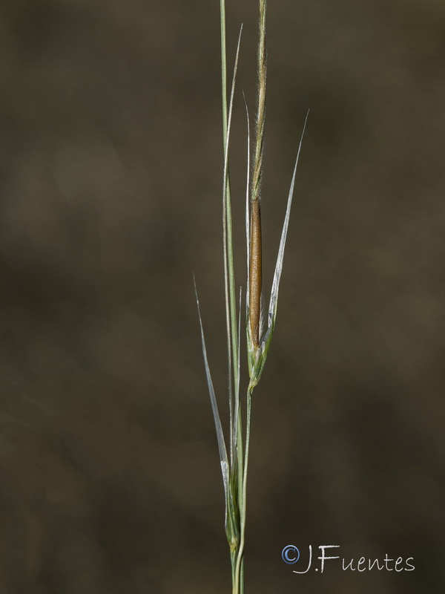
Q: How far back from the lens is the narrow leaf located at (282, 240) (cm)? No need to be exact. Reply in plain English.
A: The distance between the lens and the narrow leaf located at (282, 240) is 6 centimeters.
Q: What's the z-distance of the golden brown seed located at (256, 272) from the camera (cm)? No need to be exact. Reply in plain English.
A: The distance from the camera to the golden brown seed located at (256, 272) is 6 centimeters.
